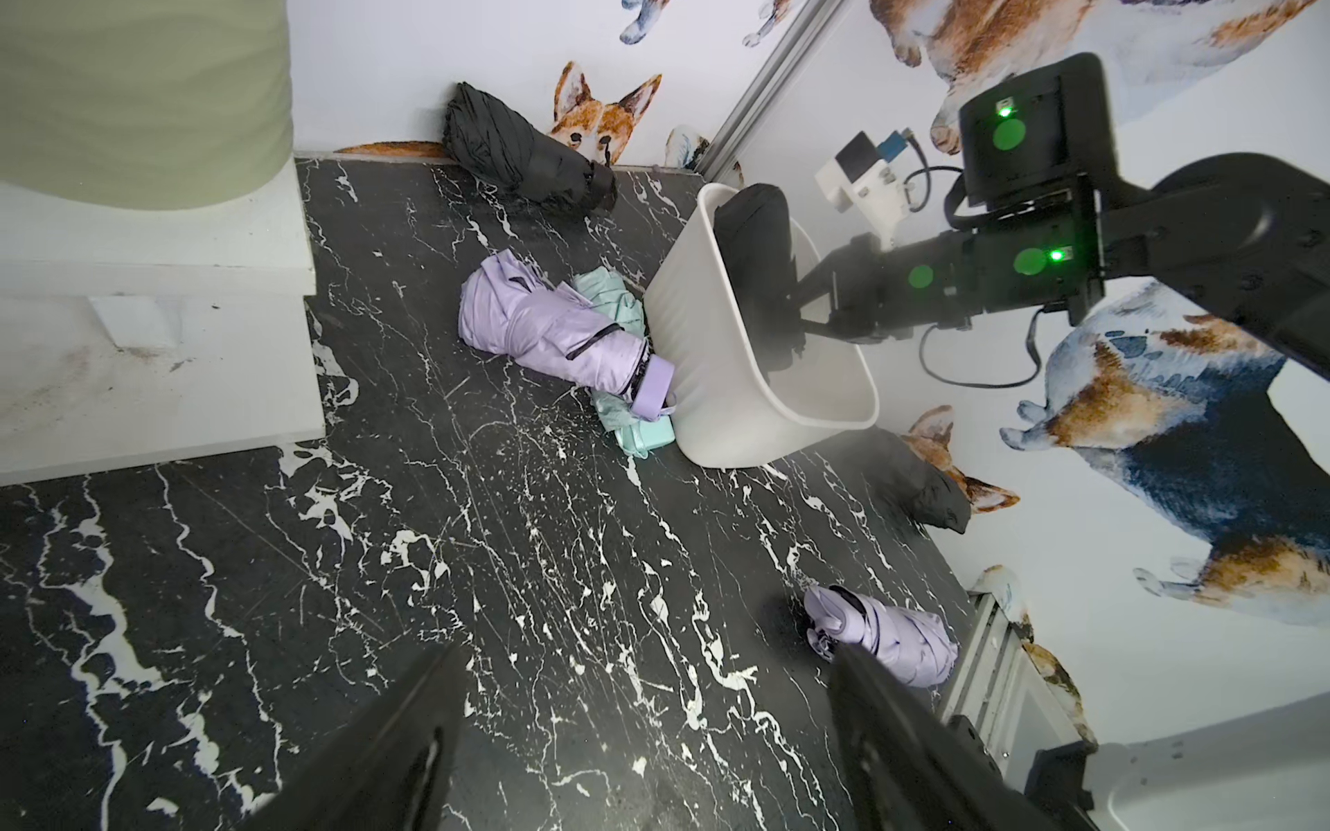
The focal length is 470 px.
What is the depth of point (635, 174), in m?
0.63
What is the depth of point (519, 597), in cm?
32.4
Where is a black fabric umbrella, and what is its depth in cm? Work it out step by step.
Pixel: (496, 145)
Edges: (446, 112), (601, 208)
Apparent span = √((601 - 446)² + (208 - 112)²) = 182 px
Real span ≈ 17.3 cm
Depth = focal length · real span / apparent span = 470 · 17.3 / 182 = 44.7 cm
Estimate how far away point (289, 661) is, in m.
0.25
